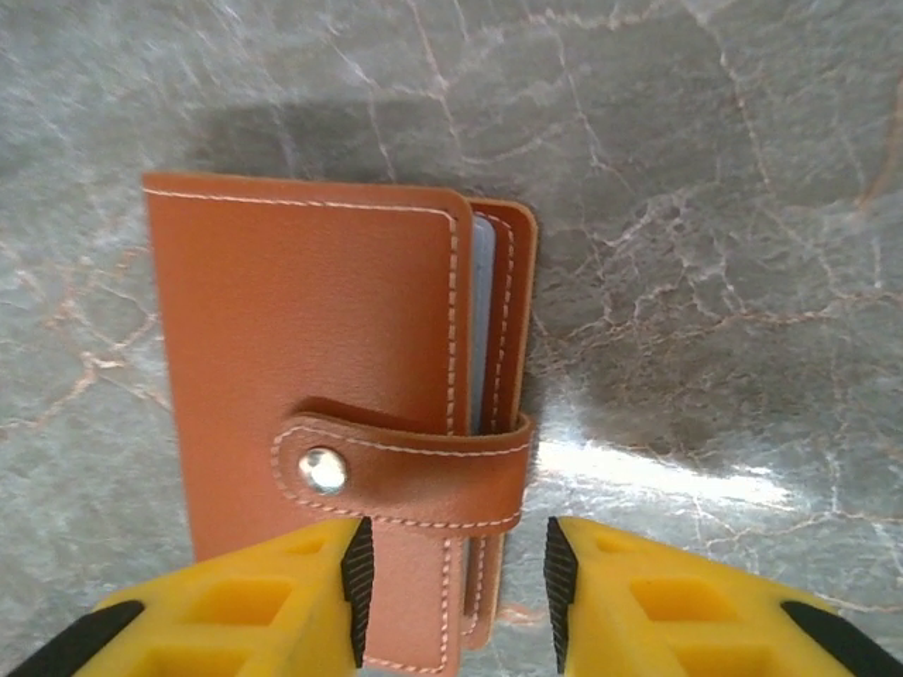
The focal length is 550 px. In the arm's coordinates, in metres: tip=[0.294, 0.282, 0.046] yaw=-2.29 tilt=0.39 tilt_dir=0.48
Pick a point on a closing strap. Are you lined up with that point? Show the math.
Closing strap: pixel (449, 485)
Going straight down, the gripper lands at: (477, 509)
Offset right in the picture ≈ -0.005 m
Offset up in the picture ≈ 0.005 m
Picture right, in the arm's axes = (cos(yaw), sin(yaw)) = (cos(-2.29), sin(-2.29)) = (-0.659, -0.752)
Picture up, in the arm's axes = (-sin(yaw), cos(yaw)) = (0.752, -0.659)
Move = offset right × picture right + offset up × picture up = -0.005 × (-0.659, -0.752) + 0.005 × (0.752, -0.659) = (0.007, 0.000) m
New position = tip + move = (0.294, 0.282) + (0.007, 0.000) = (0.301, 0.282) m
Distance to move = √(0.007² + 0.000²) = 0.007 m
Lined up (within 0.02 m)? 0.007 < 0.02, so yes
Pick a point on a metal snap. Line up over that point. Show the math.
Metal snap: pixel (320, 466)
Going straight down, the gripper lands at: (477, 509)
Offset right in the picture ≈ -0.029 m
Offset up in the picture ≈ 0.006 m
Picture right, in the arm's axes = (cos(yaw), sin(yaw)) = (cos(-2.29), sin(-2.29)) = (-0.659, -0.752)
Picture up, in the arm's axes = (-sin(yaw), cos(yaw)) = (0.752, -0.659)
Move = offset right × picture right + offset up × picture up = -0.029 × (-0.659, -0.752) + 0.006 × (0.752, -0.659) = (0.024, 0.018) m
New position = tip + move = (0.294, 0.282) + (0.024, 0.018) = (0.318, 0.300) m
Distance to move = √(0.024² + 0.018²) = 0.030 m
Lined up already (within 0.02 m)? 0.030 ≥ 0.02, so no
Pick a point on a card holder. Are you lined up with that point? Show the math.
Card holder: pixel (315, 299)
Going straight down, the gripper lands at: (477, 509)
Offset right in the picture ≈ -0.032 m
Offset up in the picture ≈ 0.038 m
Picture right, in the arm's axes = (cos(yaw), sin(yaw)) = (cos(-2.29), sin(-2.29)) = (-0.659, -0.752)
Picture up, in the arm's axes = (-sin(yaw), cos(yaw)) = (0.752, -0.659)
Move = offset right × picture right + offset up × picture up = -0.032 × (-0.659, -0.752) + 0.038 × (0.752, -0.659) = (0.050, -0.001) m
New position = tip + move = (0.294, 0.282) + (0.050, -0.001) = (0.344, 0.281) m
Distance to move = √(0.050² + (-0.001)²) = 0.050 m
Lined up (within 0.02 m)? 0.050 ≥ 0.02, so no
